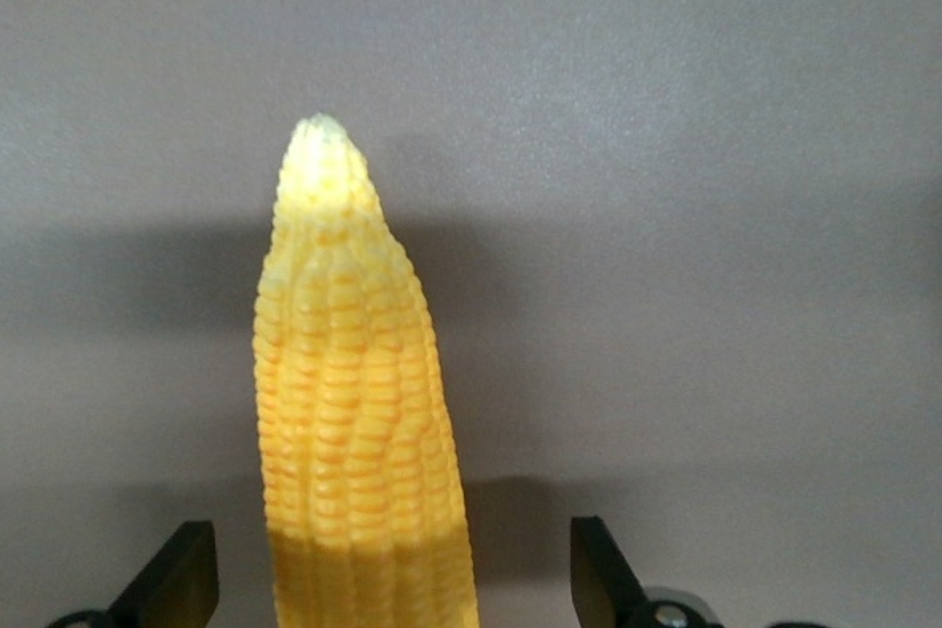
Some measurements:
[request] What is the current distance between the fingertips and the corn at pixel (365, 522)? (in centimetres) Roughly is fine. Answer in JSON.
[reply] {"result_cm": 3}
